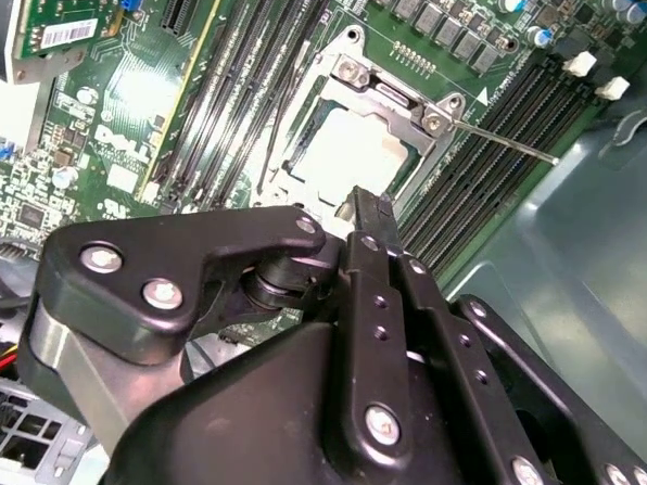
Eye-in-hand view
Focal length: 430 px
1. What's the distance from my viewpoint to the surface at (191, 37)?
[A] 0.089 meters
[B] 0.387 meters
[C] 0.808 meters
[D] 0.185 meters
D
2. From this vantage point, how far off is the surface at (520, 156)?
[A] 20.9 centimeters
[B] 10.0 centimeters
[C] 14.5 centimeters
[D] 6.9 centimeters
A
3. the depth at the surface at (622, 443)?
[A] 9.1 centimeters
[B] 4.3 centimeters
A
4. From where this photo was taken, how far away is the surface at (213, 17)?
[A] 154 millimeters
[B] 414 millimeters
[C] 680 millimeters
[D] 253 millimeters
A
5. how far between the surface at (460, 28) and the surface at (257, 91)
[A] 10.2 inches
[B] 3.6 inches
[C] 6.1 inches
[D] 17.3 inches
B
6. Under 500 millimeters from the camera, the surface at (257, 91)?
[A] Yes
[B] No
A
